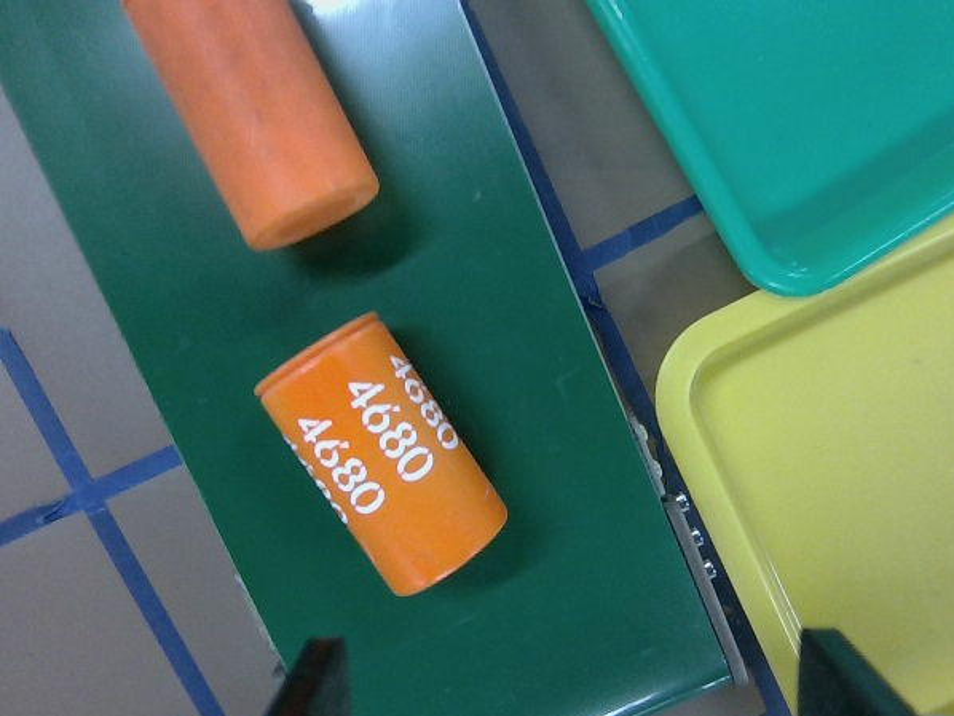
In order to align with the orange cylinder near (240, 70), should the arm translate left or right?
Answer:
left
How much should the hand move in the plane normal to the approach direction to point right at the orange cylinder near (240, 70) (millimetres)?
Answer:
left 94; up 144
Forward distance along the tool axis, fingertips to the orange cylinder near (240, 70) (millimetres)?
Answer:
79
